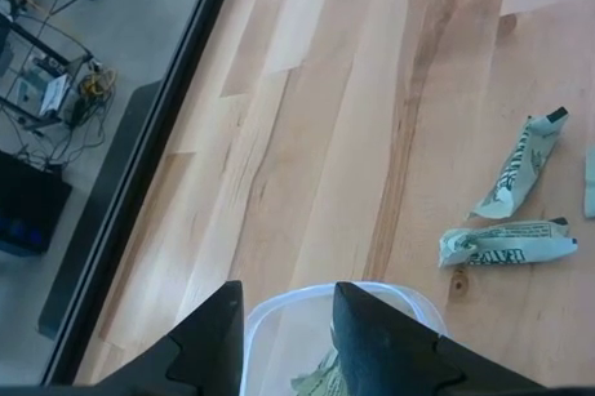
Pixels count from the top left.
axial distance tip to the green packet at (524, 164): 7.9 centimetres
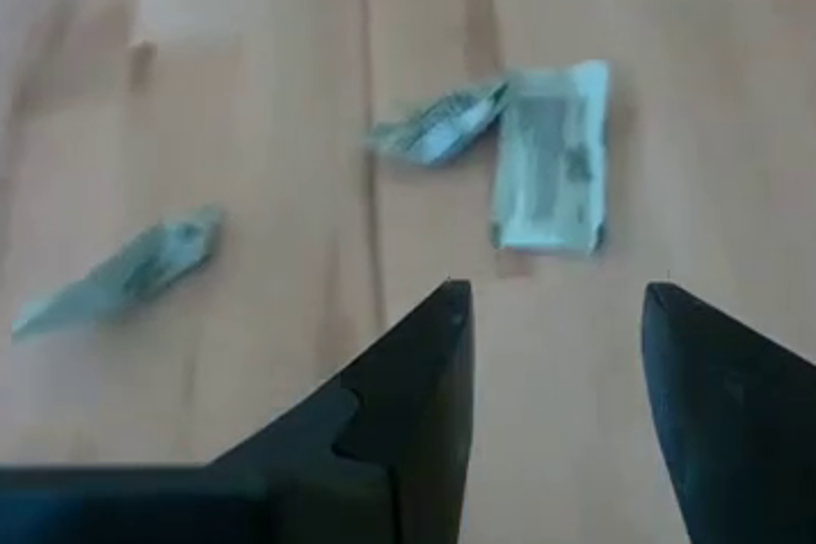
axial distance tip to the green packet at (170, 250): 9.5 centimetres
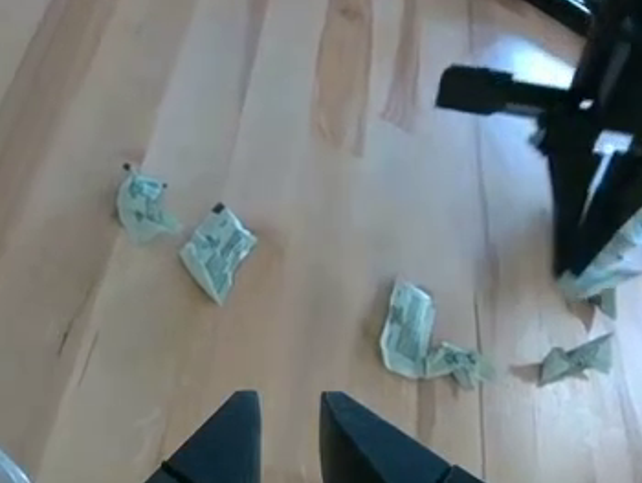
axial distance tip to the thin paper packet at (219, 245): 20.8 centimetres
